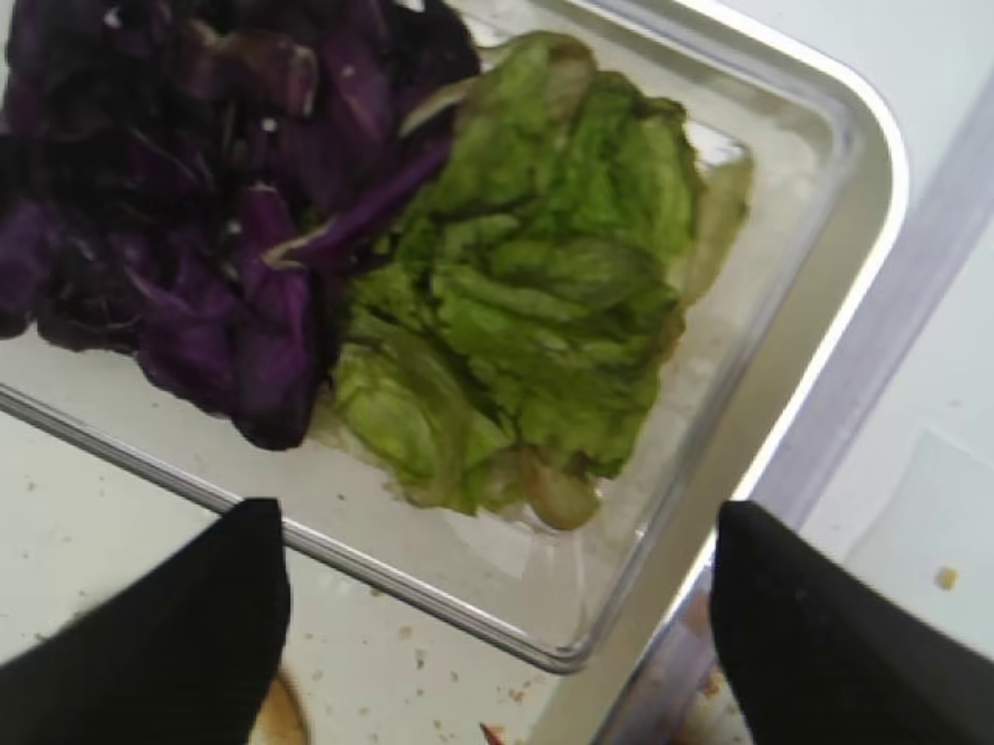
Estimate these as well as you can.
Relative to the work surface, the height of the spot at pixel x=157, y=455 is 0.0 centimeters.
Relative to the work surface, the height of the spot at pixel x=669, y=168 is 2.1 centimeters.
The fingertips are 9.7 centimeters off the work surface.
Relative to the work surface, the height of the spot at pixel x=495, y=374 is 3.3 centimeters.
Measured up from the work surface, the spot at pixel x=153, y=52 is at 2.2 centimeters.
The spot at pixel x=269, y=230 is 2.3 centimeters above the work surface.
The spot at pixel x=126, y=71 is 2.5 centimeters above the work surface.
